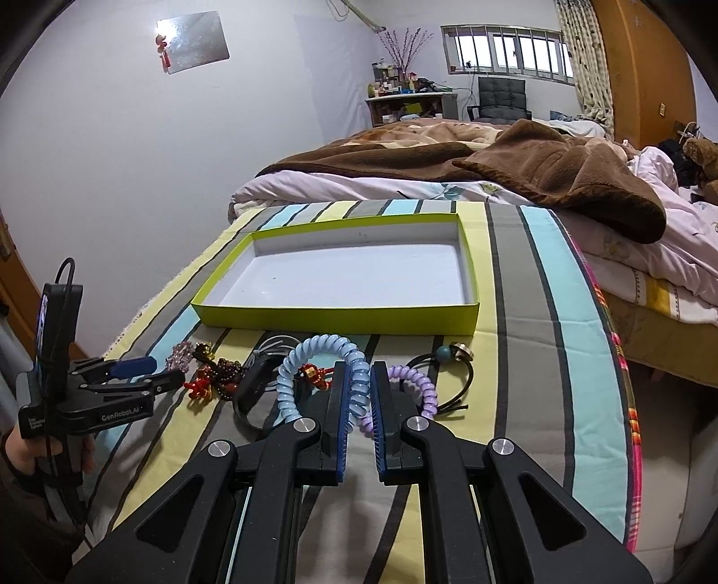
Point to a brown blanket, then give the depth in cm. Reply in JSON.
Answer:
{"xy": [538, 175], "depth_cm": 46.6}

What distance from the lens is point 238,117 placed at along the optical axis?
3.879ft

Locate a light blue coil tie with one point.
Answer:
[313, 373]

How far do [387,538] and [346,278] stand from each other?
0.239 meters

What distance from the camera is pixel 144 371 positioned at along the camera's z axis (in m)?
0.225

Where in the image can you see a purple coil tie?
(419, 382)

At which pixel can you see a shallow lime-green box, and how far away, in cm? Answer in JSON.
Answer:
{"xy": [340, 314], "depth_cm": 21.4}

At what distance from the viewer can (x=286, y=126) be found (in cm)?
148.0

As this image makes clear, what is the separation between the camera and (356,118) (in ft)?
6.562

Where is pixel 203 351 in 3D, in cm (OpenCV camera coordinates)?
(-14.7, 4.8, 23.3)

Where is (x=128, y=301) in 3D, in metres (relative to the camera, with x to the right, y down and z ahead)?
(-1.100, -0.001, 0.990)

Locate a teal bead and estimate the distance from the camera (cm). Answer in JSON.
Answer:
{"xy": [448, 359], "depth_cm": 18.6}

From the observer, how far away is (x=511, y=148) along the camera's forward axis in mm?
562

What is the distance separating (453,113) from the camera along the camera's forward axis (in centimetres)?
194.7

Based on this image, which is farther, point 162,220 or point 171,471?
point 162,220

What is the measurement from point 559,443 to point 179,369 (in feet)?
1.028

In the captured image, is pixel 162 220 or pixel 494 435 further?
pixel 162 220

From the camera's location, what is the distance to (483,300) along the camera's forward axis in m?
0.230

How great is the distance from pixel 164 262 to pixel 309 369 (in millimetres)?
1336

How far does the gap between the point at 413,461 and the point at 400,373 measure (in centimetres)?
11.7

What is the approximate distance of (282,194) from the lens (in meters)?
0.702

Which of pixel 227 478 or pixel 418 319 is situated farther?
pixel 418 319
